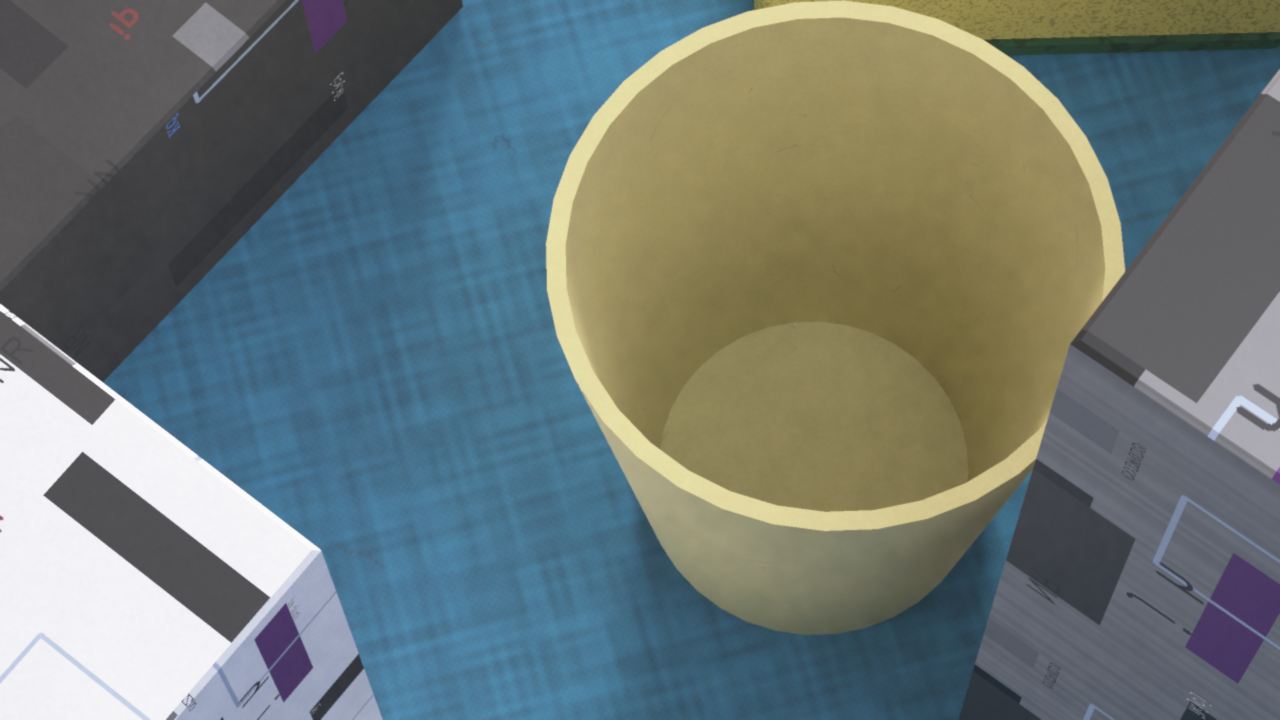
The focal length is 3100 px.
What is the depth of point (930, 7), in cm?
58.2
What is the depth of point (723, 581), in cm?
53.0
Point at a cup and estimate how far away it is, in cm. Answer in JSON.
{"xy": [826, 298], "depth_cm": 57.0}
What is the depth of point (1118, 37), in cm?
59.6
